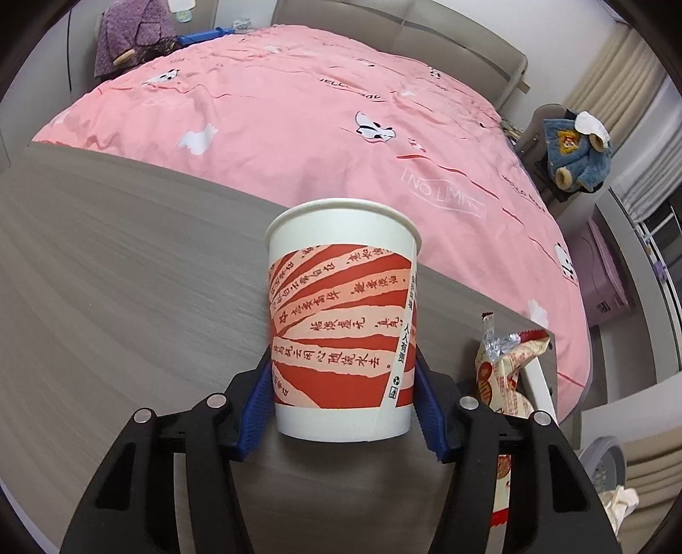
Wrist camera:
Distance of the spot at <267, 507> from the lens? ~8.9 cm
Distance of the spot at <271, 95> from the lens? ~37.5 cm
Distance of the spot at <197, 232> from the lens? ~14.3 cm
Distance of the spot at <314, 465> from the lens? ~10.6 cm
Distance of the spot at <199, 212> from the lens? ~14.9 cm
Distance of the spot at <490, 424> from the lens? ~6.2 cm
